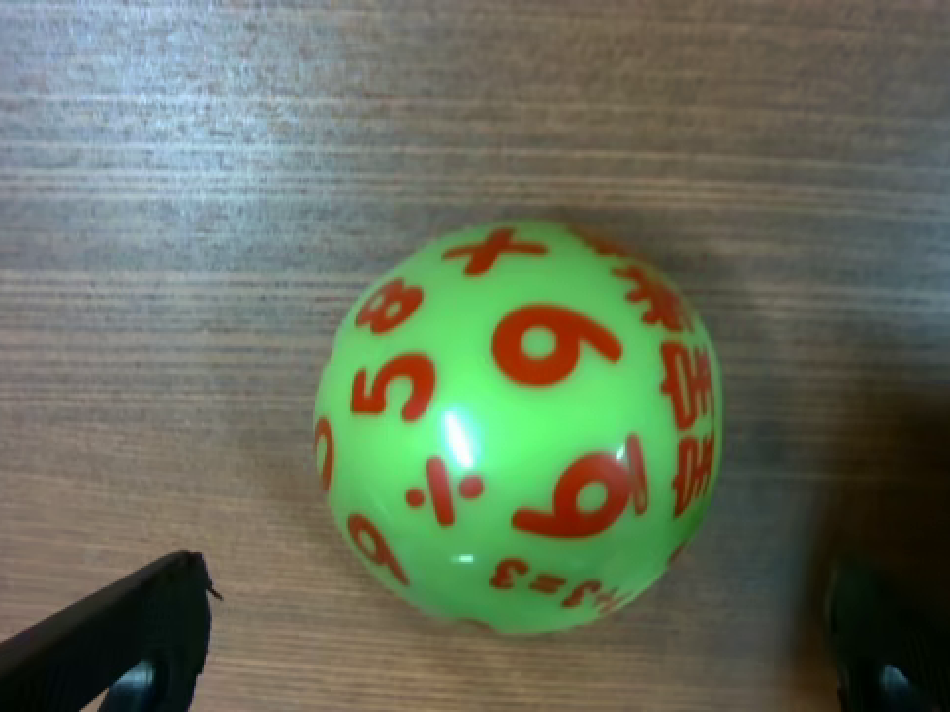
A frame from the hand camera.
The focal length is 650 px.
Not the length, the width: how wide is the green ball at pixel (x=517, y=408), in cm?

5.8 cm

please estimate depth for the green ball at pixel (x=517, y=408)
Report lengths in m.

0.077 m

